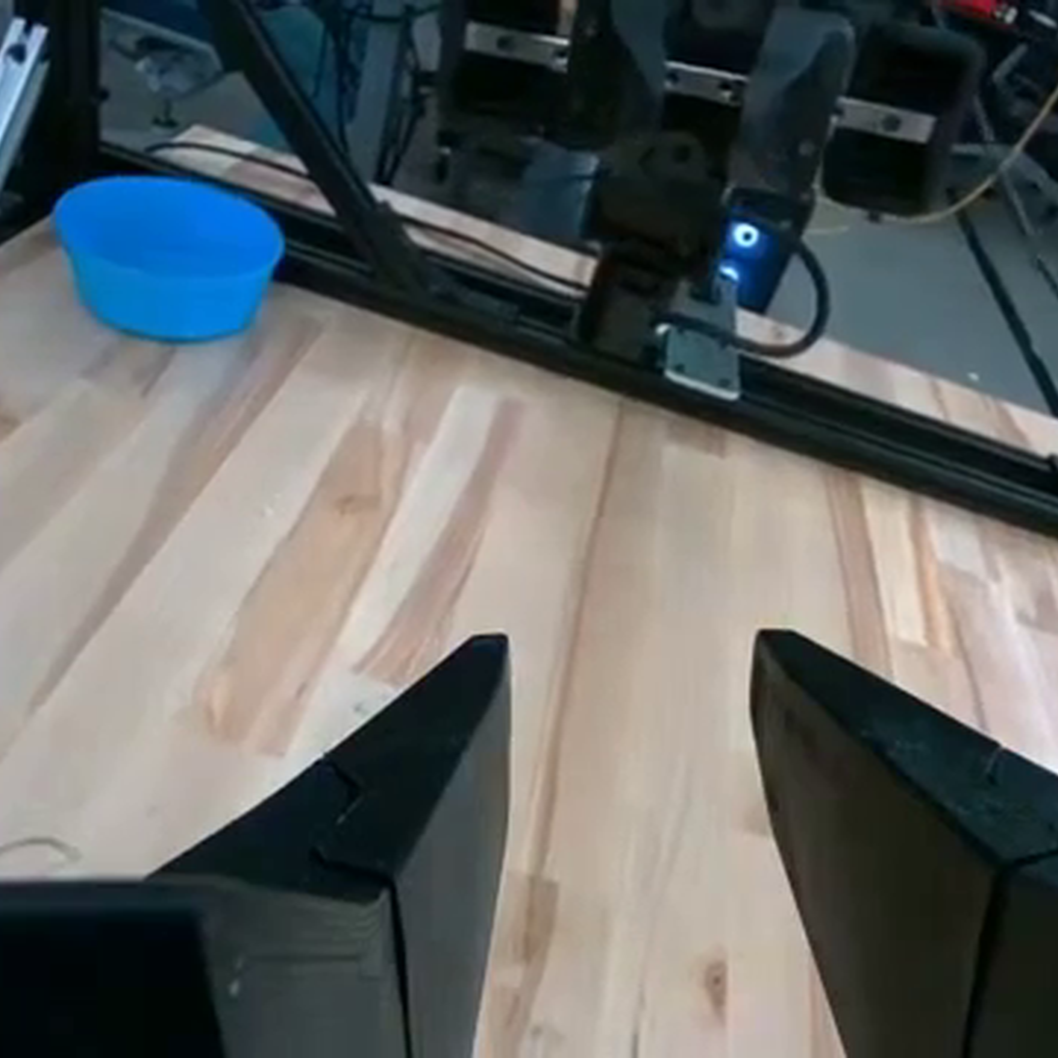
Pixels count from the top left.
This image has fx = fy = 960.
Does the blue bin measure wider than 15 centimeters across? Reply YES or NO. Answer: NO
How much distance separates the camera from the blue bin (centimeters)? Leave out the unit. Answer: 56.0
